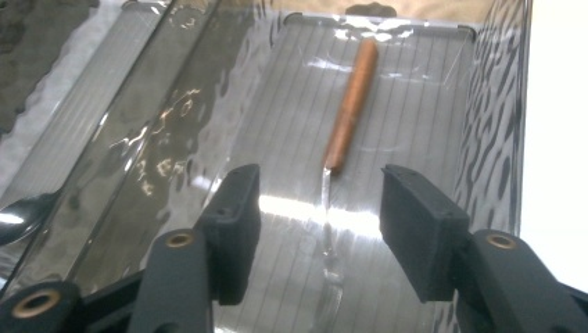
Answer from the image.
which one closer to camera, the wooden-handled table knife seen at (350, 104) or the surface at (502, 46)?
The surface at (502, 46).
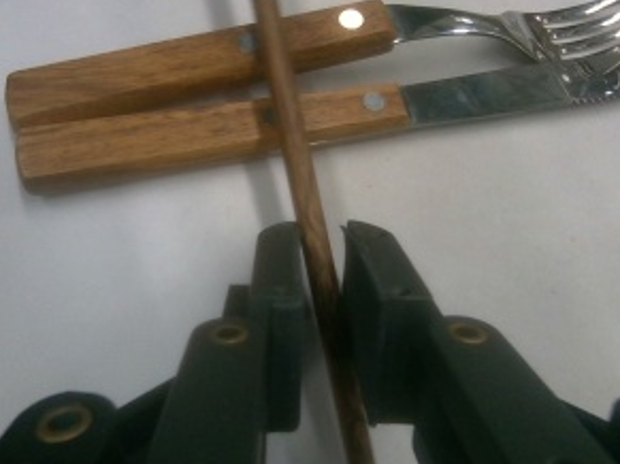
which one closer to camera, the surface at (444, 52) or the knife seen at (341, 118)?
The knife seen at (341, 118).
